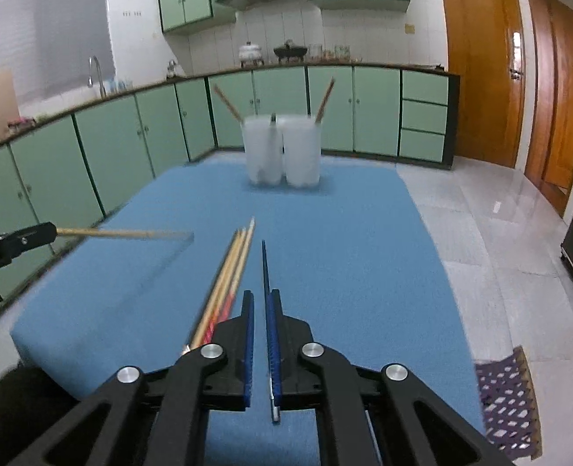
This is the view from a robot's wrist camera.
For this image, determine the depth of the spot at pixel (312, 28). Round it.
7 ft

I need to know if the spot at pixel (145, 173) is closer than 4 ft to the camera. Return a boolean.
false

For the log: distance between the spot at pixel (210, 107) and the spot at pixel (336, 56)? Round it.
4 ft

